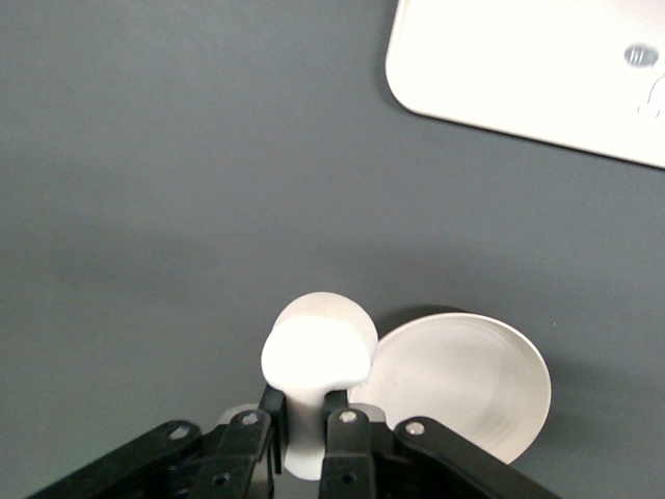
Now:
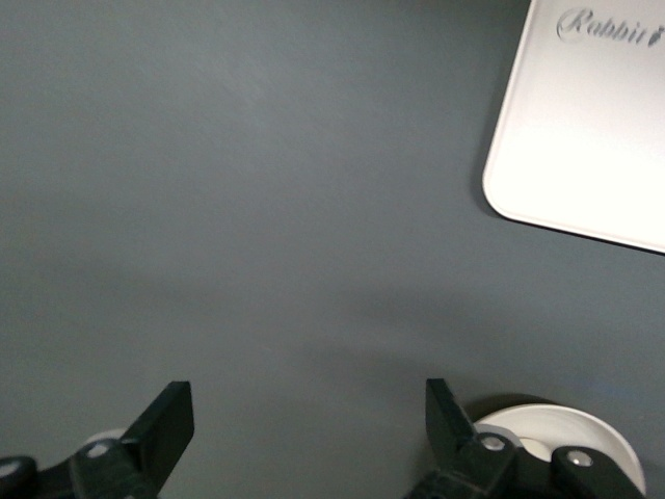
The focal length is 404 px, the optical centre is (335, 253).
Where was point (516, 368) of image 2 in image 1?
[430, 278]
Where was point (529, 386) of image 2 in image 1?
[443, 296]
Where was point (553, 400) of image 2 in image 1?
[466, 309]
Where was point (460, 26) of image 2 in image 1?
out of view
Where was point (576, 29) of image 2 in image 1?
out of view
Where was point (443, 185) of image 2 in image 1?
[344, 77]
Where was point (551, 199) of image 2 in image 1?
[461, 90]
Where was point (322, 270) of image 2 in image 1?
[219, 178]
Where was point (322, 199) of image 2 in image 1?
[212, 95]
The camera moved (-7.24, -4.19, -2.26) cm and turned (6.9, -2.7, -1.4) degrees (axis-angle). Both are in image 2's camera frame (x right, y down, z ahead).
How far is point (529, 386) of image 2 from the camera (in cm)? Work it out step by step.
In image 1: (443, 296)
Lens distortion: small
Corrected for the turn = (443, 296) rotated by (-6.9, 2.7, 1.4) degrees = (464, 350)
Disparity in x = 464 − 529 = -65 px
Pixels from centre = 464 − 335 = 129 px
Depth = (focal length × move right − pixels from centre × move ahead) / disparity = (404 × (-7.24) − 129 × (-2.26)) / (-65) = (-2924.96 − (-291.54)) / (-65) = -2633.42 / (-65) = 40.5 cm
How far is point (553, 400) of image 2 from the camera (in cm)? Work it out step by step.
In image 1: (466, 309)
Lens distortion: small
Corrected for the turn = (466, 309) rotated by (-6.9, 2.7, 1.4) degrees = (489, 365)
Disparity in x = 489 − 553 = -64 px
Pixels from centre = 489 − 335 = 154 px
Depth = (focal length × move right − pixels from centre × move ahead) / disparity = (404 × (-7.24) − 154 × (-2.26)) / (-64) = (-2924.96 − (-348.04)) / (-64) = -2576.92 / (-64) = 40.3 cm
